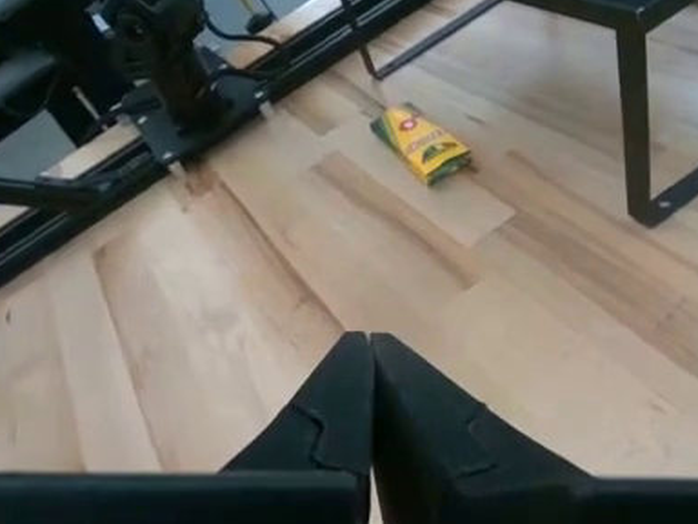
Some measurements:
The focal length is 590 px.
The camera is separated from the spot at pixel <275, 361> by 37 cm.
Of the spot at pixel <73, 419> and the spot at pixel <255, 182>, the one with the larger depth is the spot at pixel <255, 182>.
Seen from the camera, the spot at pixel <328, 455> lies at a depth of 6 cm.
